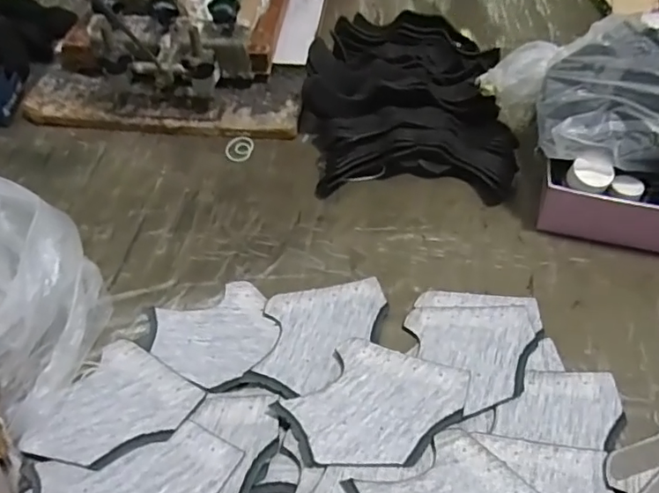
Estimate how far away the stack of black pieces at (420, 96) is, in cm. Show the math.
Edges: (298, 129), (511, 130)
Actual span ≈ 25.2 cm
Span in the image = √((511 - 298)² + (130 - 129)²) = 213 px
Focal length ≈ 560 px
Depth = focal length × actual span / span in the image = 560 × 25.2 / 213 = 66.3 cm
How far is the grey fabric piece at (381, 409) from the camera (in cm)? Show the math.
Edges: (271, 406), (464, 406)
Actual span ≈ 14.9 cm
Span in the image = 464 - 271 = 193 px
Depth = focal length × actual span / span in the image = 560 × 14.9 / 193 = 43.2 cm
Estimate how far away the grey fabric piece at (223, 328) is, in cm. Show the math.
Edges: (158, 358), (272, 319)
Actual span ≈ 10.4 cm
Span in the image = √((272 - 158)² + (358 - 319)²) = 120 px
Depth = focal length × actual span / span in the image = 560 × 10.4 / 120 = 48.5 cm
